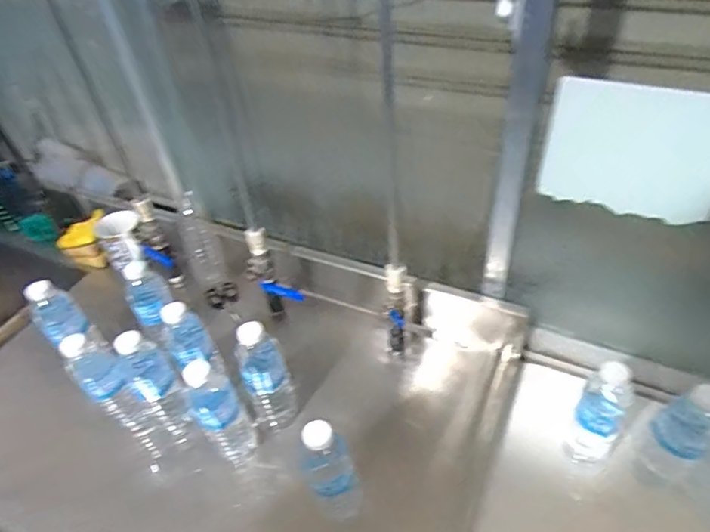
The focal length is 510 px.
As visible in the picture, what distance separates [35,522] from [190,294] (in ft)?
1.451

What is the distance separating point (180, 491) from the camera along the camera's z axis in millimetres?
729

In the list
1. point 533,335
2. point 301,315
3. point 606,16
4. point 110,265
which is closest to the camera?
point 606,16

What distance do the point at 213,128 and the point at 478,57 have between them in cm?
75.2

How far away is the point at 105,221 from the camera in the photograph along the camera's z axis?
1.053m

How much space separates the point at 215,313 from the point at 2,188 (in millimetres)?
567

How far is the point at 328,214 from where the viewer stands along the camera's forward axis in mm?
1016

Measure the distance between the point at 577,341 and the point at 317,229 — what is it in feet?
1.712

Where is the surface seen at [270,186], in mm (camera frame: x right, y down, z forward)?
(-167, -157, 1003)

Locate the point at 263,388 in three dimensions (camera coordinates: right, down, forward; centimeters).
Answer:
(-12.8, 17.3, 71.7)

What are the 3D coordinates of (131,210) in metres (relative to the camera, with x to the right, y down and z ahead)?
(-0.466, -0.116, 1.060)

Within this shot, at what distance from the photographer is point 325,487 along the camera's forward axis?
58.9cm

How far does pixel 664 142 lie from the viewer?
574mm

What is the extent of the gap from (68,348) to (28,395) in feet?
0.956

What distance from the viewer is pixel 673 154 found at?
1.898 ft

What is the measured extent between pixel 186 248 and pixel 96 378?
0.332m

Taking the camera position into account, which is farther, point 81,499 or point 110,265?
point 110,265

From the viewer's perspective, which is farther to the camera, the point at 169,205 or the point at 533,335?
the point at 169,205

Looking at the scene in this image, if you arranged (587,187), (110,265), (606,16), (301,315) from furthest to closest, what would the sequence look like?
(110,265) → (301,315) → (606,16) → (587,187)

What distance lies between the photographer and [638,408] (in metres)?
0.789

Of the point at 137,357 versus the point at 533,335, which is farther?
the point at 533,335

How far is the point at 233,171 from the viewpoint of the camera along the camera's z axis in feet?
3.302

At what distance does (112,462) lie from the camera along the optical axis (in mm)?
755
